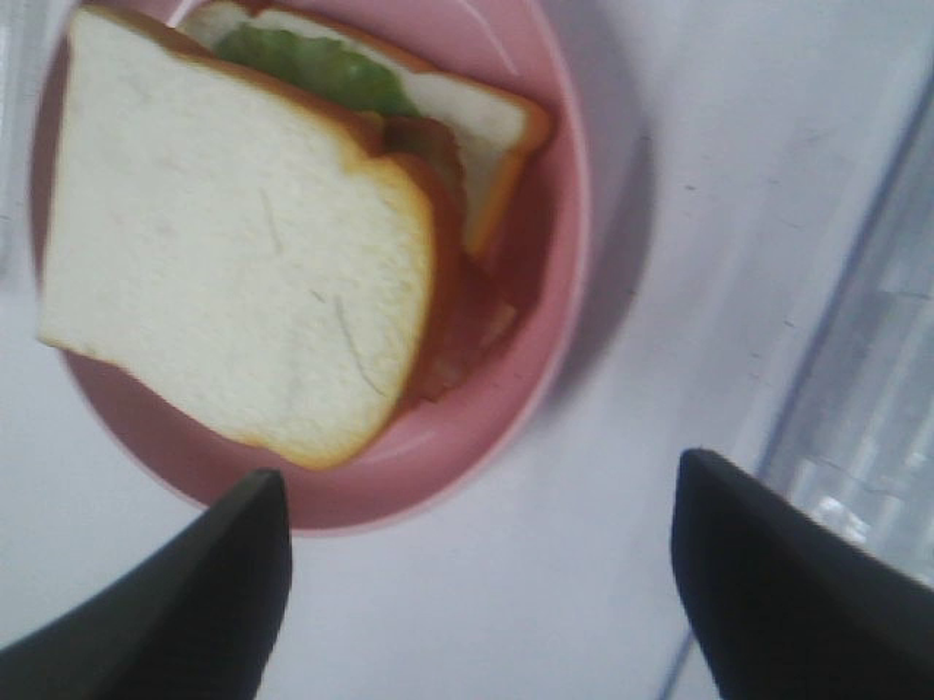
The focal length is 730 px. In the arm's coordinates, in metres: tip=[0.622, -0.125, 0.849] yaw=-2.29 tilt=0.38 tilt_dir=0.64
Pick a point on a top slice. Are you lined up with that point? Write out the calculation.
Top slice: at (234, 225)
Going straight down, the gripper lands at: (593, 332)
Error right in the image ≈ -0.092 m
Error up in the image ≈ 0.032 m
Image right, in the arm's axes = (cos(yaw), sin(yaw)) = (cos(-2.29), sin(-2.29)) = (-0.659, -0.752)
Image up, in the arm's axes = (-sin(yaw), cos(yaw)) = (0.752, -0.659)
Move = error right * image right + error up * image up = -0.092 * (-0.659, -0.752) + 0.032 * (0.752, -0.659) = (0.085, 0.048) m
New position = tip + move = (0.622, -0.125) + (0.085, 0.048) = (0.707, -0.077) m
Distance to move = sqrt(0.085^2 + 0.048^2) = 0.098 m
Lined up (within 0.02 m)? 0.098 >= 0.02, so no
